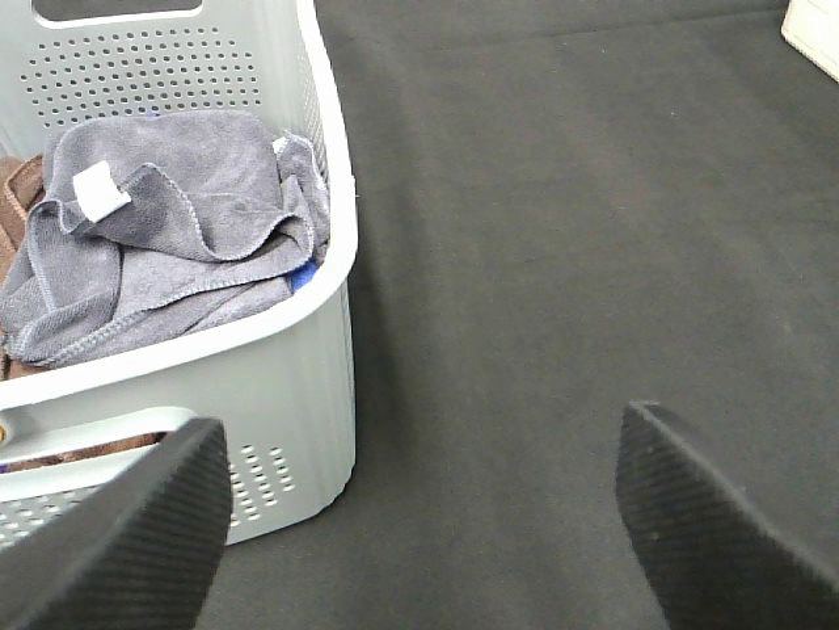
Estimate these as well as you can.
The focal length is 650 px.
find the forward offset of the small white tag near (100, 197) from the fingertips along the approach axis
26.6 cm.
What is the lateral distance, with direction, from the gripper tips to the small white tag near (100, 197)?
Left 17.7 cm.
